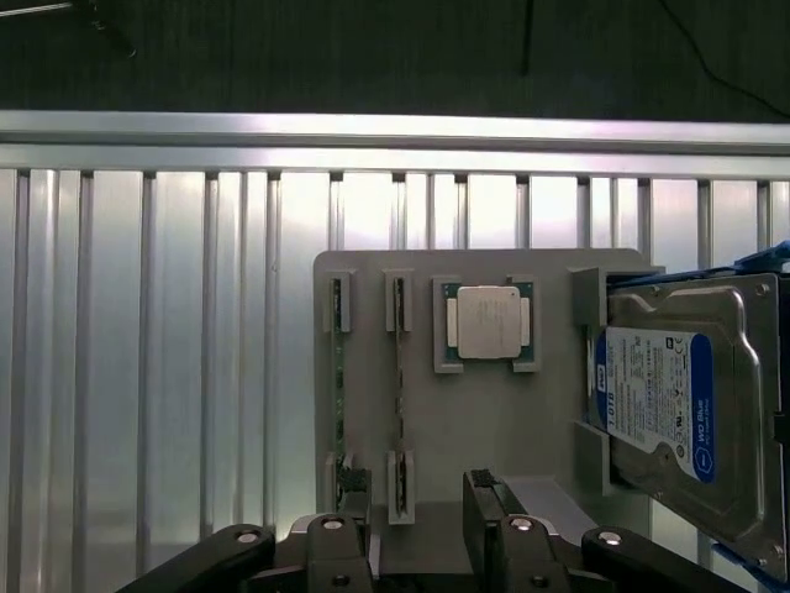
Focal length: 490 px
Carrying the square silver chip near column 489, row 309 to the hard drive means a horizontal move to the right in the frame.
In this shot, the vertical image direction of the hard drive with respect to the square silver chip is down.
